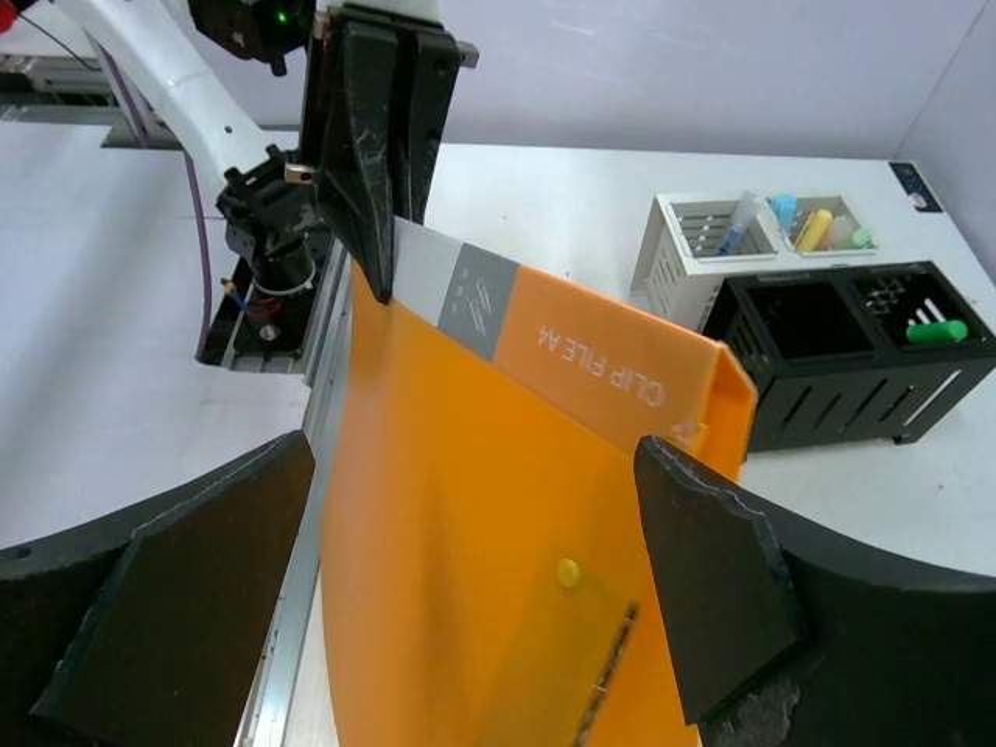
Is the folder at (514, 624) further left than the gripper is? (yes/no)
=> No
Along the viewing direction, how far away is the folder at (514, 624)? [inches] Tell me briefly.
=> Estimated at 7.4 inches.
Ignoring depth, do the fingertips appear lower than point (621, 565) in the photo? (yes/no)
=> No.
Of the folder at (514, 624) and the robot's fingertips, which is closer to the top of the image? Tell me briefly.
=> The robot's fingertips are nearer the top of the image than the folder at (514, 624).
